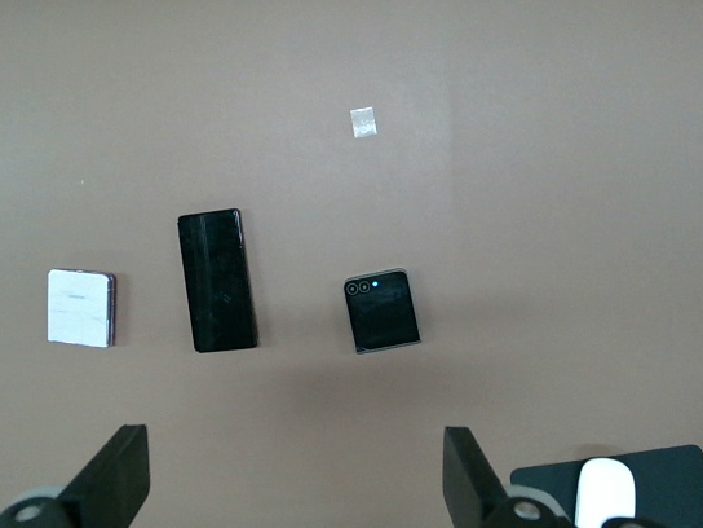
<question>Need depth of the lilac-white phone located at <83, 308> from the camera. Report lengths in millimeters. A rough figure will do.</question>
<answer>570mm.</answer>
<question>Need depth of the small black phone located at <383, 311> from the camera. Report lengths in millimeters. A rough figure will do.</question>
<answer>548mm.</answer>
<question>Need depth of the slab from the camera. Report lengths in millimeters. A rough figure will do.</question>
<answer>560mm.</answer>
